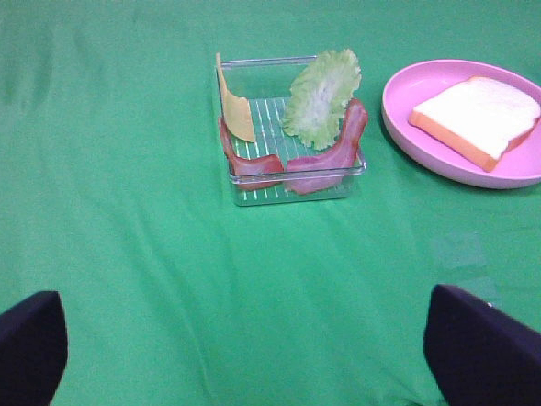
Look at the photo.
(1) How far to the left or right of where the gripper is pointing is the bacon at column 340, row 156 in mm?
Solution: Something like 106 mm right.
(2) Robot self-check: advance 200 mm in gripper direction; still short of the bacon at column 340, row 156?
Solution: yes
